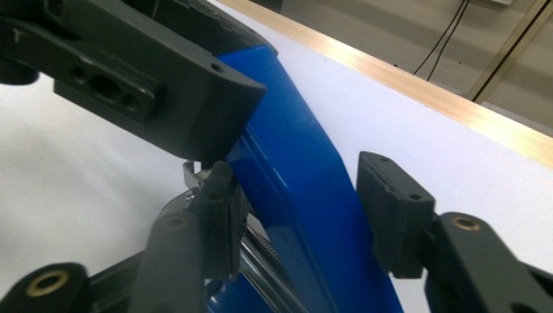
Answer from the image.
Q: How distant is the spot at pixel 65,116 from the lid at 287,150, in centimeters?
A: Approximately 19.1 cm.
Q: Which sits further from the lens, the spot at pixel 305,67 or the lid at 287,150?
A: The spot at pixel 305,67.
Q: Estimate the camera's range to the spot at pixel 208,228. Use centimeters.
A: Approximately 7.1 cm.
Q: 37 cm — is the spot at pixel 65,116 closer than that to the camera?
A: Yes.
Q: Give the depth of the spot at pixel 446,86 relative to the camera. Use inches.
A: Approximately 48.2 in.
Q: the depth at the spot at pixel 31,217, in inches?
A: Approximately 5.5 in.
